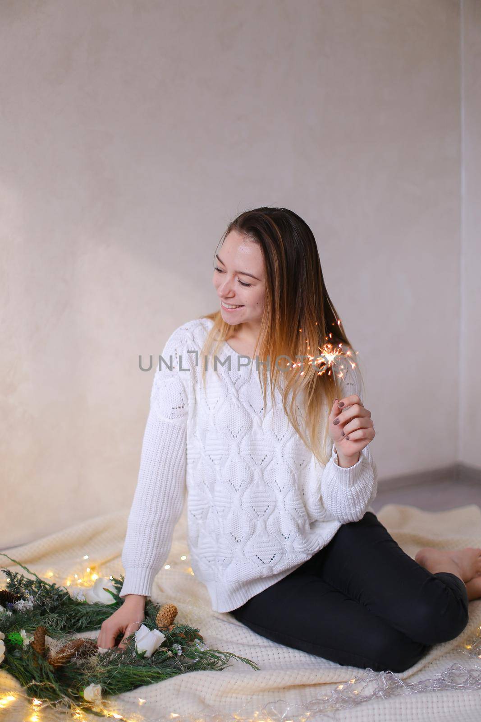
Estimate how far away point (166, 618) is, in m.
1.358
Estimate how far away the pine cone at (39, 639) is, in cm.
126.0
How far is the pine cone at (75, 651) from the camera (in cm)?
125.8
